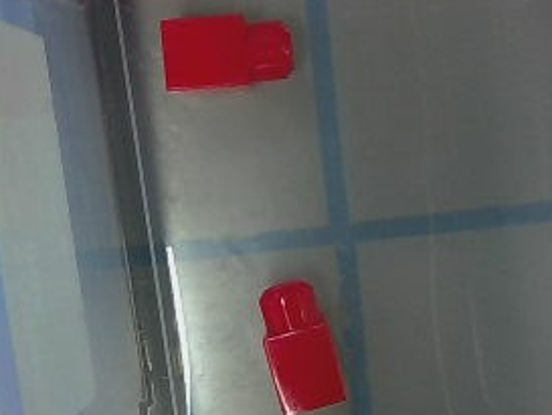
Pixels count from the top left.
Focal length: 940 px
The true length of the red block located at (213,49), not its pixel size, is 57mm.
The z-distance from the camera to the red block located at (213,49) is 409mm.
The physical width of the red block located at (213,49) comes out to 32mm.
